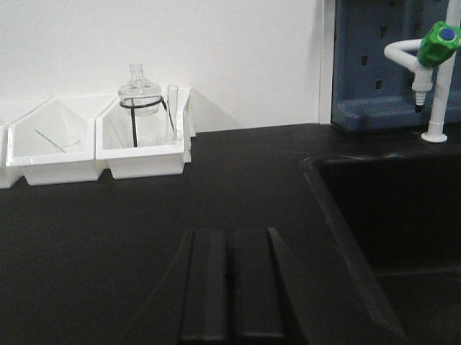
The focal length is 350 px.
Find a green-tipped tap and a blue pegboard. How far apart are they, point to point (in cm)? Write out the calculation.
Green-tipped tap: pixel (441, 43), depth ~ 43.0 cm
Blue pegboard: pixel (373, 96), depth ~ 79.8 cm
Gap across the image ~ 6.7 cm
Depth gap = 79.8 - 43.0 = 36.8 cm
Total distance = sqrt(gap across the image**2 + depth gap**2) = sqrt(6.7**2 + 36.8**2) = 37.4 cm
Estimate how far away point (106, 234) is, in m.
0.508
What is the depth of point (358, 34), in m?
0.744
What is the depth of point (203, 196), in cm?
58.5
